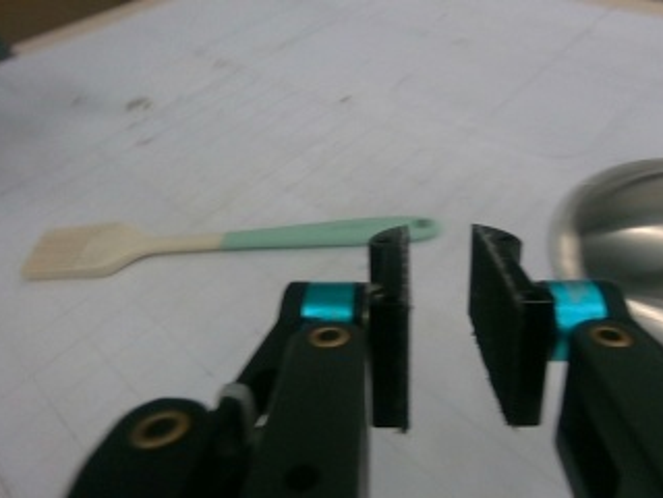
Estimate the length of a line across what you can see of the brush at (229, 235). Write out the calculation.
True size ~ 19.7 cm
Opposite edges: (28, 258), (411, 216)
Size in the image = sqrt((411 - 28)**2 + (258 - 216)**2) = 385 px
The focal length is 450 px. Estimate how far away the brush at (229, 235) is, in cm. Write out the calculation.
Distance = focal length * true size / size in the image = 450 * 19.7 / 385 = 23.0 cm
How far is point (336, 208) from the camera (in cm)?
24.0
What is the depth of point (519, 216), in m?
0.227
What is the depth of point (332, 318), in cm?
8.2
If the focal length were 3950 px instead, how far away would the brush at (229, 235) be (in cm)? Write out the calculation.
Distance = focal length * true size / size in the image = 3950 * 19.7 / 385 = 202.1 cm
